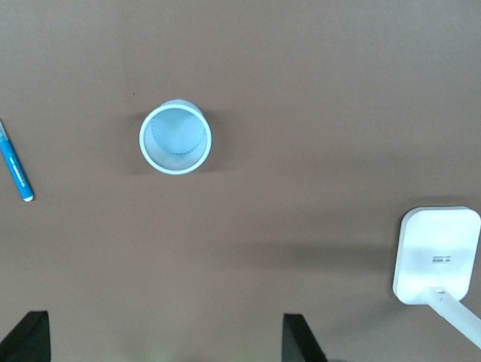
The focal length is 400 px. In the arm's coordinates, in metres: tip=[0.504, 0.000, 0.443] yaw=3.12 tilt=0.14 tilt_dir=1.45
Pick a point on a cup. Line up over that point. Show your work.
Cup: at (175, 131)
Spot straight below the gripper: (190, 144)
Gap right in the image ≈ -0.022 m
Gap up in the image ≈ 0.019 m
Image right, in the arm's axes = (cos(yaw), sin(yaw)) = (cos(3.12), sin(3.12)) = (-1.000, 0.022)
Image up, in the arm's axes = (-sin(yaw), cos(yaw)) = (-0.022, -1.000)
Move = gap right * image right + gap up * image up = -0.022 * (-1.000, 0.022) + 0.019 * (-0.022, -1.000) = (0.022, -0.019) m
New position = tip + move = (0.504, 0.000) + (0.022, -0.019) = (0.526, -0.019) m
Length of the move = sqrt(0.022^2 + (-0.019)^2) = 0.029 m
Lined up before moving (within 0.02 m)? 0.029 >= 0.02, so no
